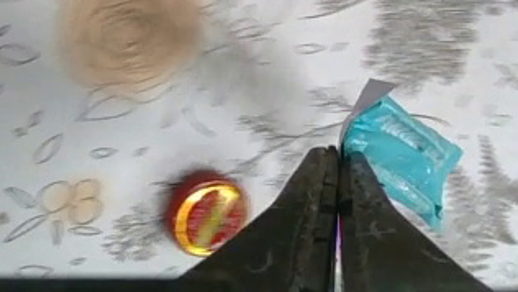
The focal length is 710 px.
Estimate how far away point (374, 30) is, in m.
0.245
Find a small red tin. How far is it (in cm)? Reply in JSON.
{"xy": [205, 217], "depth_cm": 21.6}
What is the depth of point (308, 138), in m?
0.240
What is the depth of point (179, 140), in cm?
21.3
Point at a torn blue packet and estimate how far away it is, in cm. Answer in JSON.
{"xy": [407, 151], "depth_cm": 17.0}
